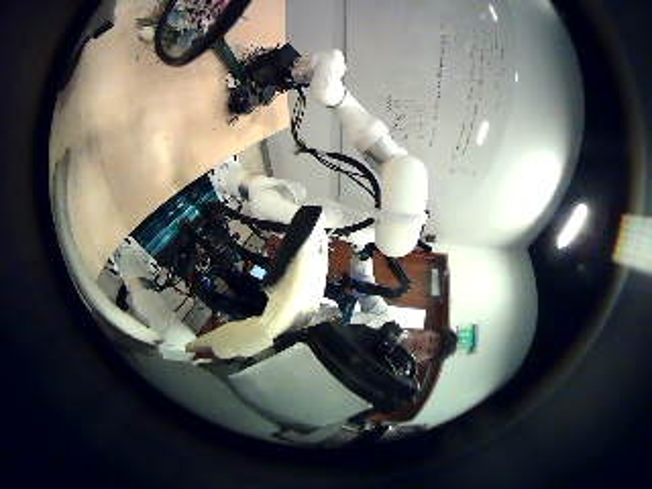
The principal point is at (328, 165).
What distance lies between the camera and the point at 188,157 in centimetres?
32.5

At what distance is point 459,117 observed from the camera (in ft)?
2.631

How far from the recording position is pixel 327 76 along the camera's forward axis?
32.1 cm

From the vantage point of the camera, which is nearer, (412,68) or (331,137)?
(412,68)

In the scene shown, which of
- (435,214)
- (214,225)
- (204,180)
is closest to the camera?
(204,180)

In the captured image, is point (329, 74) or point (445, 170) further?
point (445, 170)

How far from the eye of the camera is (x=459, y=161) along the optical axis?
93.0cm

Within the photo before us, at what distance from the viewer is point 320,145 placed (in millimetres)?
1310

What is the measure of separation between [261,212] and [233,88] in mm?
384

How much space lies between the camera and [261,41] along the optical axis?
45.1 cm

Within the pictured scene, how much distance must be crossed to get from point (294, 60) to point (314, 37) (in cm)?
80.7

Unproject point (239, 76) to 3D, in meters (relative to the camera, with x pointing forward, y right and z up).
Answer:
(0.386, -0.269, 0.269)

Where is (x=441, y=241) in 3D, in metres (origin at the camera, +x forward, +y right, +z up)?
(1.321, 1.224, -0.828)

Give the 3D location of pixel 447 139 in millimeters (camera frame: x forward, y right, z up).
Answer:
(904, 834, 179)

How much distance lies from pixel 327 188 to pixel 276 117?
995 mm

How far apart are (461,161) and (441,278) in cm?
108.9

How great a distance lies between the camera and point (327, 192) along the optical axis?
5.076ft

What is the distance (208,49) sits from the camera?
288 millimetres

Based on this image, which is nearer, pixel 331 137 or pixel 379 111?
pixel 379 111

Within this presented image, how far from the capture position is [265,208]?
12.68 inches

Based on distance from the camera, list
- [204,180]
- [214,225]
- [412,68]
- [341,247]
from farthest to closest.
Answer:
[341,247]
[412,68]
[214,225]
[204,180]

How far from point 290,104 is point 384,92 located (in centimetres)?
74.6

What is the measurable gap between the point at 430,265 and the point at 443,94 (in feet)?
5.007
